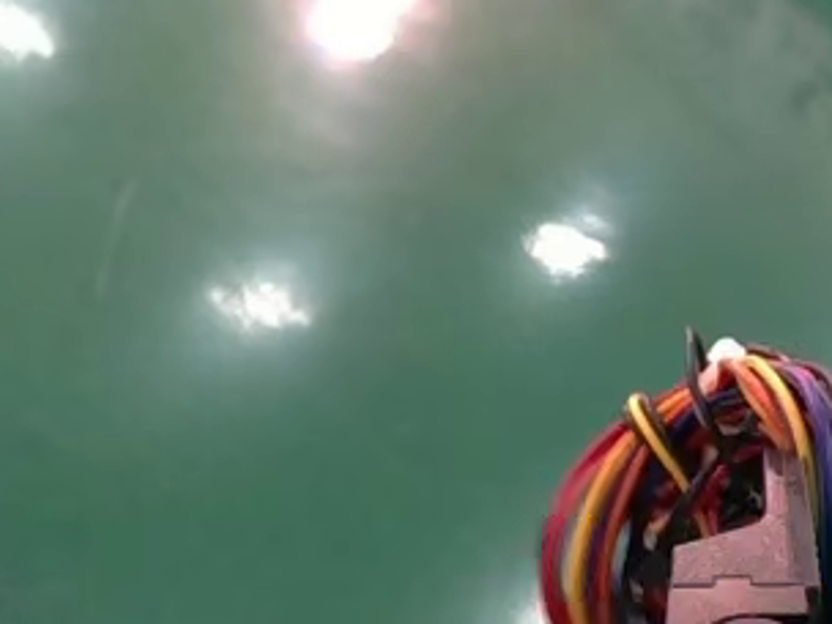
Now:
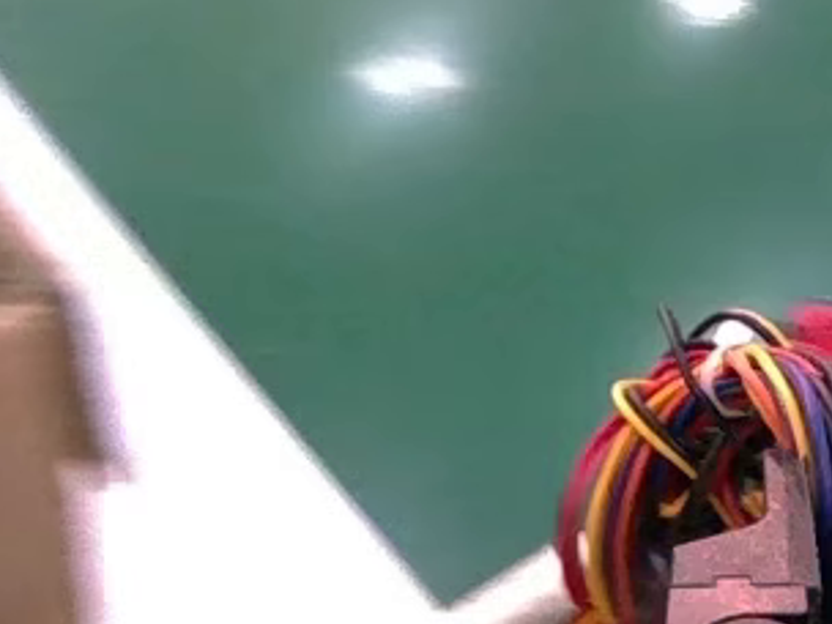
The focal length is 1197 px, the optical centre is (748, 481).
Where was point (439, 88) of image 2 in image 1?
[274, 329]
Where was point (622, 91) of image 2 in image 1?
[462, 341]
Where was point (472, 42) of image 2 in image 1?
[315, 285]
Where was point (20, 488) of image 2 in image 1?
out of view
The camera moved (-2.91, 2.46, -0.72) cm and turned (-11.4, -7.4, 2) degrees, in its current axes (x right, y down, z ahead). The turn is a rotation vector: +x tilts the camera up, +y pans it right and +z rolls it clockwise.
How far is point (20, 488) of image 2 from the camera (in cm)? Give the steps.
In image 1: out of view, so can't triangulate
Depth ≈ 38.5 cm
